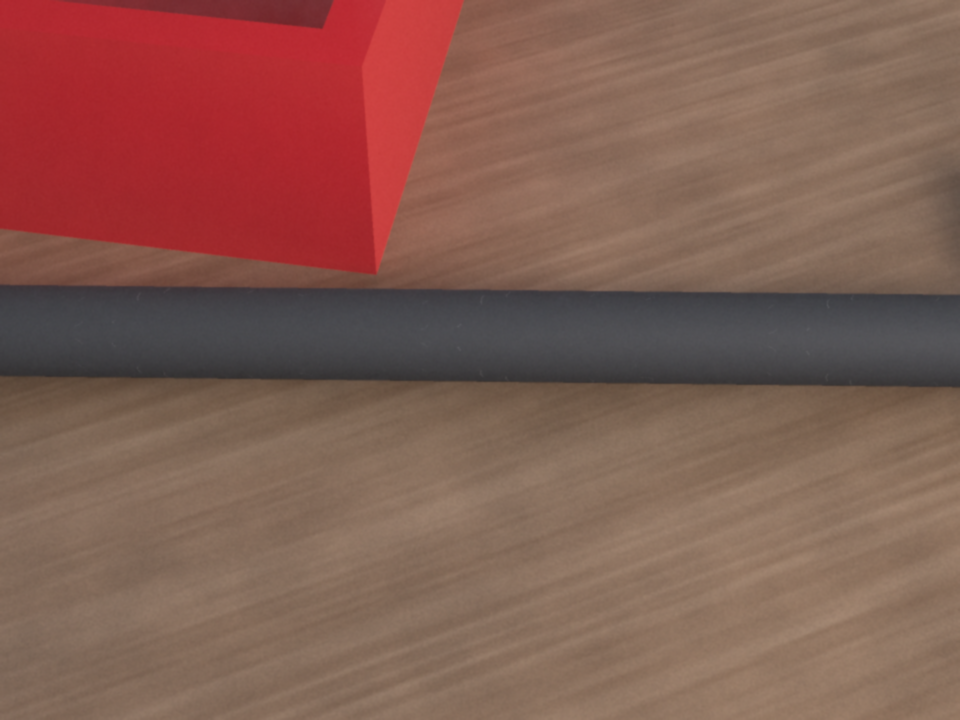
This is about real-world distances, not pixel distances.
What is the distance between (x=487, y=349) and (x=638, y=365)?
40 mm

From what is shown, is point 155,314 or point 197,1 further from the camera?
point 197,1

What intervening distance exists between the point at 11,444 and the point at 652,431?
0.170 m

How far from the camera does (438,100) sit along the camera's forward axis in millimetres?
588

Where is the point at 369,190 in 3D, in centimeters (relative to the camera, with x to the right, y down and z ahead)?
(-3.0, -4.7, 51.1)

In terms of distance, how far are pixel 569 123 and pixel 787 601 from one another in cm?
18.9

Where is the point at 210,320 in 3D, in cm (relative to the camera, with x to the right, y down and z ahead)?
(-7.1, -1.0, 48.9)

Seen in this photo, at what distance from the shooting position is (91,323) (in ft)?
1.604

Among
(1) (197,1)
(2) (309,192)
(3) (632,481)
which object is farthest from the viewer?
(1) (197,1)

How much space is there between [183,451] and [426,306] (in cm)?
7.5

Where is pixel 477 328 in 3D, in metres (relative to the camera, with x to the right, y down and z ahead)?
(-0.001, -0.008, 0.486)

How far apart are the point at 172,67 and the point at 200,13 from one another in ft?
0.428

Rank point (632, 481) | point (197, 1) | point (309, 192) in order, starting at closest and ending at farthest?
point (632, 481), point (309, 192), point (197, 1)

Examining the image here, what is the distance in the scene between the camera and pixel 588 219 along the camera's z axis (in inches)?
21.63

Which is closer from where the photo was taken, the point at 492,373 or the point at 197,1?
the point at 492,373

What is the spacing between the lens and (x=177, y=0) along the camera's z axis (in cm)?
62.1

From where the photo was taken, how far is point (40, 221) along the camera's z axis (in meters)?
0.544

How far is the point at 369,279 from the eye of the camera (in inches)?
20.98

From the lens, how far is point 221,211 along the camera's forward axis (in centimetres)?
52.7

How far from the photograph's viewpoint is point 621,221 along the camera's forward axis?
0.549 metres

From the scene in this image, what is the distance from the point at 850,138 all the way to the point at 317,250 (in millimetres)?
171

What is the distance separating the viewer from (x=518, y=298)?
0.491 metres

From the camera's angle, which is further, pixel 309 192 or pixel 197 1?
pixel 197 1
